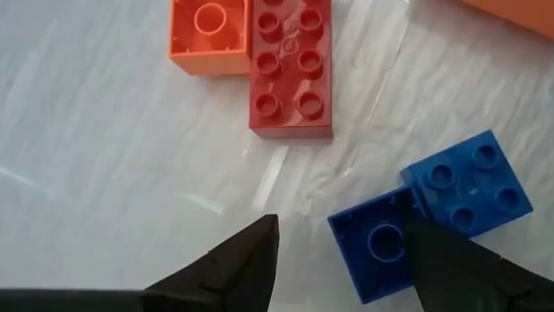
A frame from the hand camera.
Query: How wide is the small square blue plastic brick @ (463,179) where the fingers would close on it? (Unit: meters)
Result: around 0.032 m
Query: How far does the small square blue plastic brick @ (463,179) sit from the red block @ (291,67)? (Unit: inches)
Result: around 2.9 in
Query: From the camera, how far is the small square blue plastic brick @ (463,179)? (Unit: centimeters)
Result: around 10.9 cm
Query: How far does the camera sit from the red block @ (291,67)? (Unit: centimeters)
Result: around 12.2 cm
